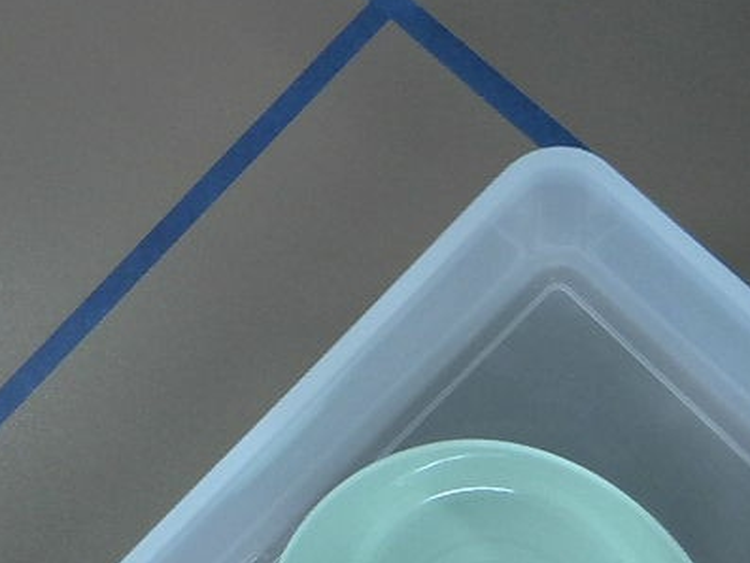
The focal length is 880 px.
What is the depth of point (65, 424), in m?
0.307
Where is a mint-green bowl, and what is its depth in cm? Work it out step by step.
Pixel: (444, 535)
Edge pixels: (291, 540), (673, 540)
Apparent size = 673 - 291 = 382 px
Physical size ≈ 10.3 cm
Depth = focal length · physical size / apparent size = 880 · 10.3 / 382 = 23.7 cm
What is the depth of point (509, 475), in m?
0.252
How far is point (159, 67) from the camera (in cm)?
32.6
